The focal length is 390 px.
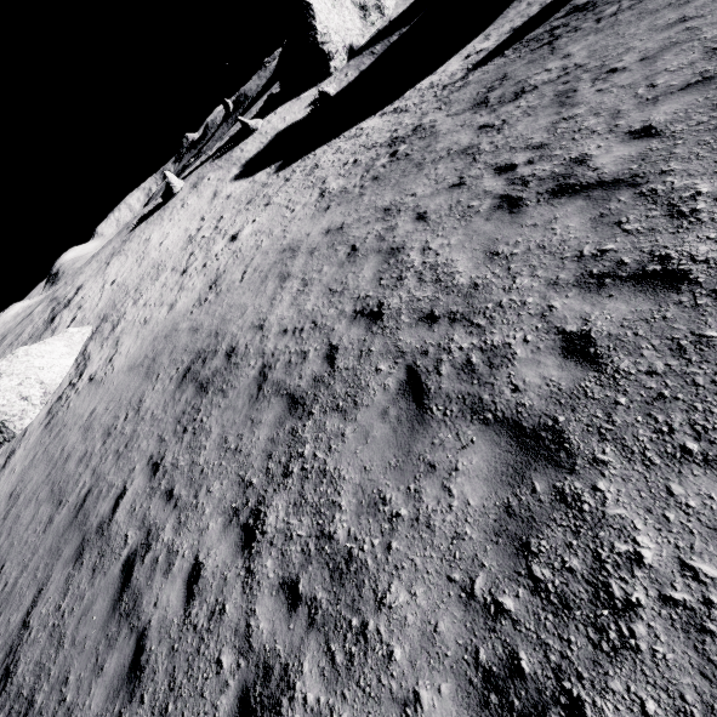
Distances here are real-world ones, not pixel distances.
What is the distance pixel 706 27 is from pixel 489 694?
1031cm

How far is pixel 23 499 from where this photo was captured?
11.8 metres

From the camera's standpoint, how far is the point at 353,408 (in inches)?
227

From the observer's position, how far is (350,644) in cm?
356

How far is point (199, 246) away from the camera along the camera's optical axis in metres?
21.8

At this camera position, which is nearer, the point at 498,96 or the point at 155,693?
the point at 155,693

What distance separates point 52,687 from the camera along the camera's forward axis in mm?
5737

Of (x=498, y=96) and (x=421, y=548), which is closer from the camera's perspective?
(x=421, y=548)

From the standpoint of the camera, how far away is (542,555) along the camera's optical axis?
10.2 ft

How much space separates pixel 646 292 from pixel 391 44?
133ft

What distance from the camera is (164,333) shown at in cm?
1489

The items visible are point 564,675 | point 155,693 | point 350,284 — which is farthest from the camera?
point 350,284

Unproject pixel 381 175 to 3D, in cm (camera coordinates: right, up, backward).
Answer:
(77, 632, -1353)

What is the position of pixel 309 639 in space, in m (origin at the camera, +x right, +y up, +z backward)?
(-0.49, -2.81, -3.83)

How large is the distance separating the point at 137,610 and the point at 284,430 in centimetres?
341

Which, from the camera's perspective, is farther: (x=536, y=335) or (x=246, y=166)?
(x=246, y=166)

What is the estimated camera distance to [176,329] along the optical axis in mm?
14327

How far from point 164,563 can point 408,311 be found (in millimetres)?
5655

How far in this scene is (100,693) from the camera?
5.08 meters

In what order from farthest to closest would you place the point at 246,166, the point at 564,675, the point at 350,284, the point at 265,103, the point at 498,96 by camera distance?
the point at 265,103, the point at 246,166, the point at 498,96, the point at 350,284, the point at 564,675

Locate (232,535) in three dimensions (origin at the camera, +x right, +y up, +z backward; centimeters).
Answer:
(-183, -256, -552)

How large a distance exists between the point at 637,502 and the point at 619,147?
5.60 metres

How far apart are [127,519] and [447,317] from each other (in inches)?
286
